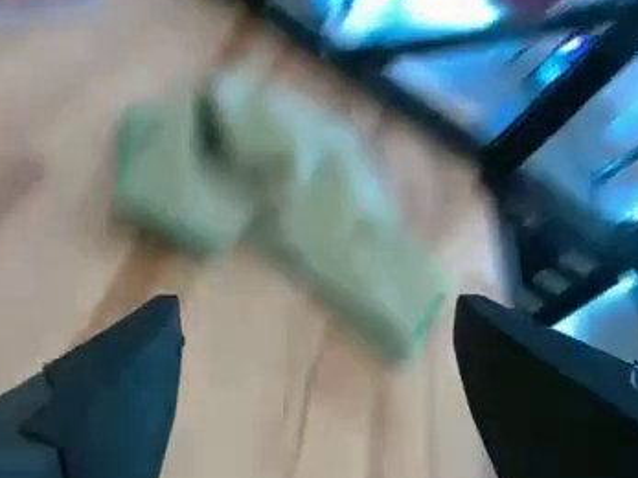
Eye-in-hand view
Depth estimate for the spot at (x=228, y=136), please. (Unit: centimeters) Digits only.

46.5

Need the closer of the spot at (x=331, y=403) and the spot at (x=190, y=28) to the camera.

spot at (x=331, y=403)

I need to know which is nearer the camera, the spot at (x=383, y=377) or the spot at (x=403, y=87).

spot at (x=383, y=377)

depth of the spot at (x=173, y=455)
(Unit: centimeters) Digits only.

30.1

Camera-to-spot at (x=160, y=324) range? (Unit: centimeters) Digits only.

9.0

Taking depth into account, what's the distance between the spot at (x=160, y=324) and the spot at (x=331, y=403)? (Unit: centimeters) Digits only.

31.4

